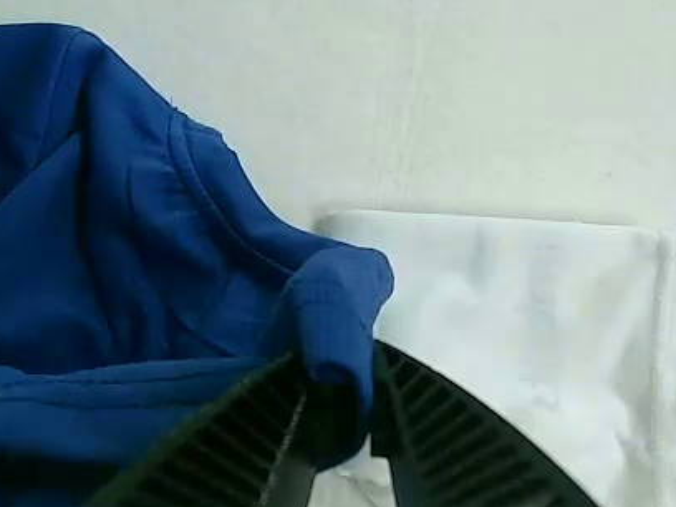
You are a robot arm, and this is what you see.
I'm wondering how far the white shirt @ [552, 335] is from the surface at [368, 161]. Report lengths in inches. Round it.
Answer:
Around 4 inches
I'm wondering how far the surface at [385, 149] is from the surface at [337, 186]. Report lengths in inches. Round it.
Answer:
Around 1 inch
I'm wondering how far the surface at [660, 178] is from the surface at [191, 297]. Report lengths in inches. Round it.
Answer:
Around 9 inches
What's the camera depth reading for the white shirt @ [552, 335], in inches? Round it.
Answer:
Around 12 inches
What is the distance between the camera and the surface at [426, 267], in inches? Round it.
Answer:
Around 12 inches
